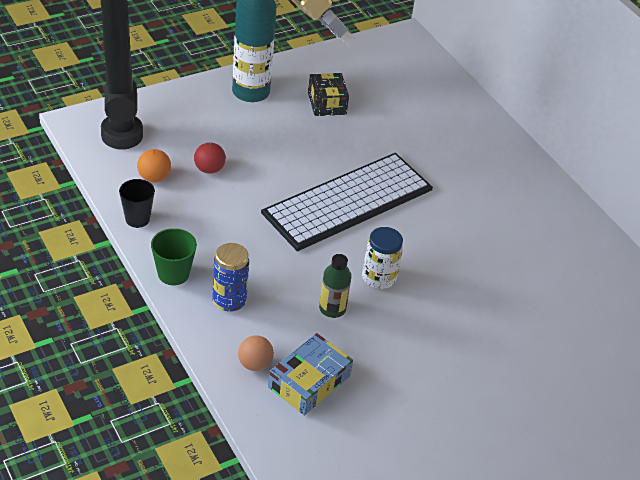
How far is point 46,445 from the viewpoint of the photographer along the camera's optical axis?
3.14m

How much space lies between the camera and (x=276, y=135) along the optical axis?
8.756ft

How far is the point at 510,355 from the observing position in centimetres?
227.9

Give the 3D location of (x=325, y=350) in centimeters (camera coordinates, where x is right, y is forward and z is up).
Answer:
(1.0, 218.1, -20.1)

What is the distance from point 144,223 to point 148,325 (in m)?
1.09

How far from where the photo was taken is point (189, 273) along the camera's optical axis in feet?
7.65

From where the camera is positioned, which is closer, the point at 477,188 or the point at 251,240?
the point at 251,240

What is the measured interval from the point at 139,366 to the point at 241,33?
1.14 meters

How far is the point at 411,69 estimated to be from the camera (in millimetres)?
2887

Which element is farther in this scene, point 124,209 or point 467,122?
point 467,122

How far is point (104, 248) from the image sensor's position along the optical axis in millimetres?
3662

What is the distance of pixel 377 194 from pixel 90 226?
1446 millimetres

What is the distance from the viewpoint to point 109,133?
2.57 metres

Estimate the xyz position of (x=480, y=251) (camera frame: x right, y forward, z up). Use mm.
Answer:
(330, 2469, -24)

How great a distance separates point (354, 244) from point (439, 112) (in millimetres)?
494

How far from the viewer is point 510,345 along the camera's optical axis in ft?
7.53

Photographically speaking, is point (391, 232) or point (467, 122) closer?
point (391, 232)

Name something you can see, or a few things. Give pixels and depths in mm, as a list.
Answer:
- box (310, 373): 2141 mm
- cup (173, 255): 2353 mm
